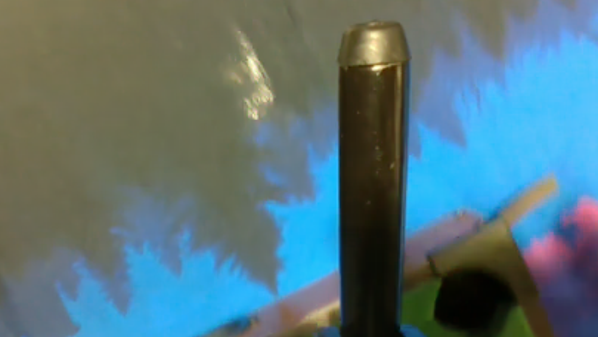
Q: Give me the depth of the spot at 90,5. (in millimetres) Return JSON.
A: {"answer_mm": 381}
Q: How big is the depth gap between the spot at 120,52 and the spot at 353,240, in millimetres? Return JSON.
A: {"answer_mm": 243}
Q: Work out how far the spot at 234,191 is from the camera's viewpoint. (in millimetres) Return JSON.
A: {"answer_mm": 387}
Q: Which is closest to the camera between the spot at 390,42 and the spot at 253,238? Return JSON.
A: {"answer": "spot at 390,42"}
Q: Estimate the distance between the camera and the spot at 34,291. (in millimetres) Return JSON.
A: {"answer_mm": 388}
Q: Distance from the spot at 353,240 to the spot at 34,291, in millimetres? Return JSON.
A: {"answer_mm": 307}
